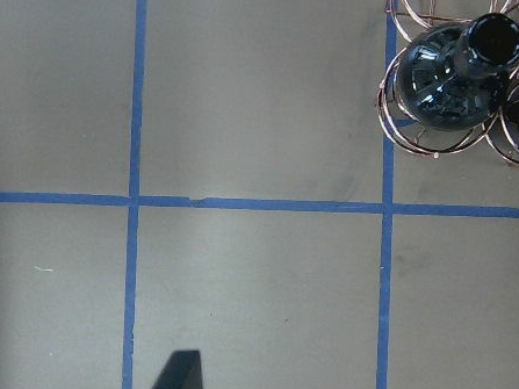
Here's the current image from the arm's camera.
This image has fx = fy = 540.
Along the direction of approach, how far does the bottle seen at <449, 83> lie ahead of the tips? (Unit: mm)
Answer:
171 mm
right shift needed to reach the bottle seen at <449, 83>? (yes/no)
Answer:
yes
